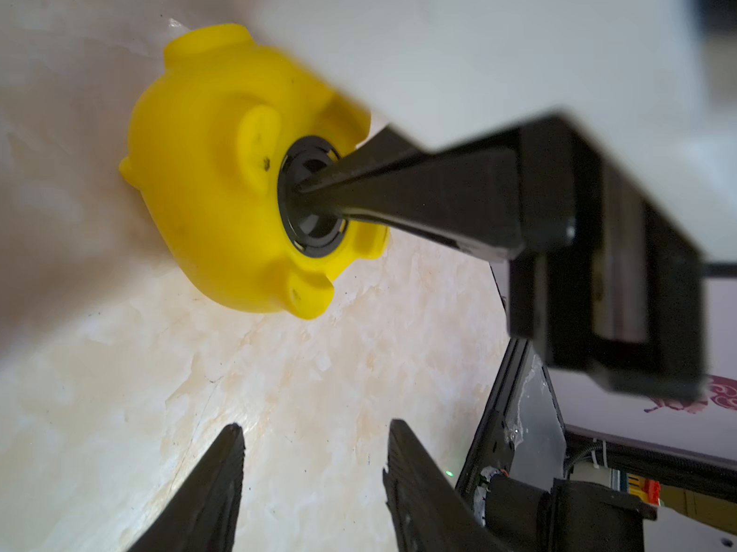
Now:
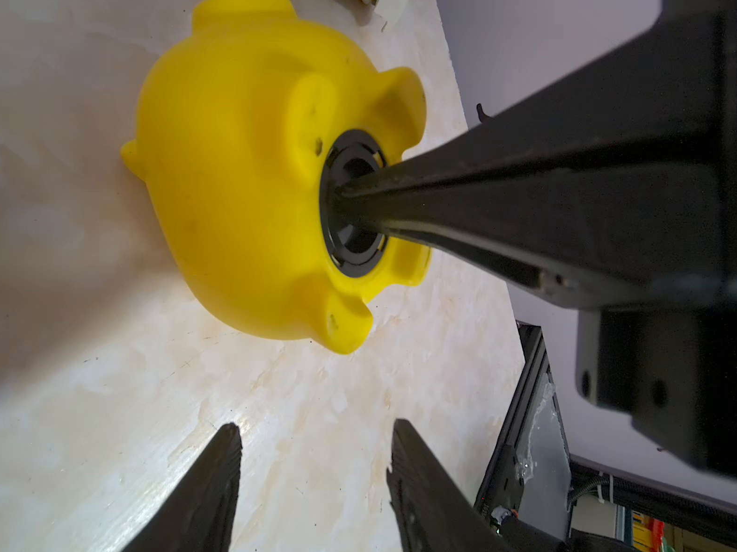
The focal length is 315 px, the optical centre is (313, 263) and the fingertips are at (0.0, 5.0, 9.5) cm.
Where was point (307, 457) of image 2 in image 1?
[294, 410]
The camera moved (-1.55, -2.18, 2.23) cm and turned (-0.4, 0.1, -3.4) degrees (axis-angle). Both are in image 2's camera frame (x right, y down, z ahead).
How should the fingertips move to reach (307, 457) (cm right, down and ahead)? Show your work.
Match in image 1: (294, 410)
Lens distortion: small
Without the rotation = (294, 410) rotated by (0.4, -0.1, 3.4) degrees = (285, 406)
Shift in y = 406 - 457 = -51 px
Pixels from centre = 406 - 263 = 143 px
Depth = (focal length * move down - pixels from centre * move ahead) / shift = (315 * (-2.18) - 143 * 2.23) / (-51) = (-686.7 - 318.89) / (-51) = -1005.59 / (-51) = 19.7 cm
Right of the camera ~ -0.4 cm
Down from the camera ~ 11.4 cm
Offset = (right, down, depth) - fingertips = (-0.4, 11.4, 19.7) - (0.0, 5.0, 9.5) = (-0.4, 6.4, 10.2) cm
Would closing now pinch that exact spot? no
